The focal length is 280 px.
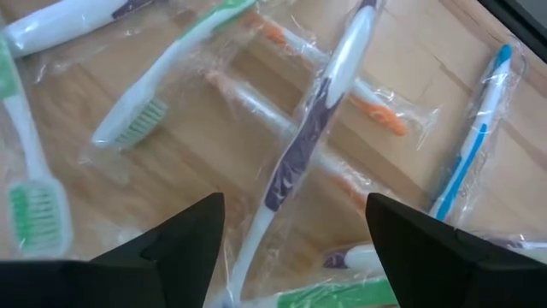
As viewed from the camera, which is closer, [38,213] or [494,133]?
[38,213]

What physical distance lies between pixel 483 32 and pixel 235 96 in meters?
0.16

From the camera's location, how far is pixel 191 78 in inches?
5.23

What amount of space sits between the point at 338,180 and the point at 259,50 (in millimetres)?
78

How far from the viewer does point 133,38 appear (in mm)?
129

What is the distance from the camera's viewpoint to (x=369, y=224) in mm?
104

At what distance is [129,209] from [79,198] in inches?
0.82

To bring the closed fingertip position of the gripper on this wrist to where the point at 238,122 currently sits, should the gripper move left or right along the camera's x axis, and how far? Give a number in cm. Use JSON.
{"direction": "left", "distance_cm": 2.8}

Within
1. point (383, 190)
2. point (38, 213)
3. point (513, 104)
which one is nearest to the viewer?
point (38, 213)

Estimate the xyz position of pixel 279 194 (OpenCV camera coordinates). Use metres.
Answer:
(0.002, 0.016, 0.115)

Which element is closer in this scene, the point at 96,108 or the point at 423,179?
the point at 96,108

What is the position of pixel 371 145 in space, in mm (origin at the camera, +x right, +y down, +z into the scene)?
(51, -6, 148)

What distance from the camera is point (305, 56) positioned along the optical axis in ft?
0.48

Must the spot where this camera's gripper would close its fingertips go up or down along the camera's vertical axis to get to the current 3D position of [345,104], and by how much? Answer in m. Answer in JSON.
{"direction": "up", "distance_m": 0.047}

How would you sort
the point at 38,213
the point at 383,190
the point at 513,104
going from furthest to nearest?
the point at 513,104, the point at 383,190, the point at 38,213

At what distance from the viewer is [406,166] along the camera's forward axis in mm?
151

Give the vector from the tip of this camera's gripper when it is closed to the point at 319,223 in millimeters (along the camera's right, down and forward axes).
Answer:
(12, 14, 28)

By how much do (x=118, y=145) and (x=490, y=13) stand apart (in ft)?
0.76

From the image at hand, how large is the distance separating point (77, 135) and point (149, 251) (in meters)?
0.09

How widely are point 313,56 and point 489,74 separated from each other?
114 millimetres

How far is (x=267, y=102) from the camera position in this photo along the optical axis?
5.49 inches

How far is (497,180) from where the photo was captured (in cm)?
16.2

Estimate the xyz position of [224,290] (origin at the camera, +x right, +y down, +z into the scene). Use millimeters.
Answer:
(-23, 60, 125)

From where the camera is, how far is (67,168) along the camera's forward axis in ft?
0.39

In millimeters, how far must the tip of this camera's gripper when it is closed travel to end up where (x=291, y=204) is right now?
27

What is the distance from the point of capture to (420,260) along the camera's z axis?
0.245ft
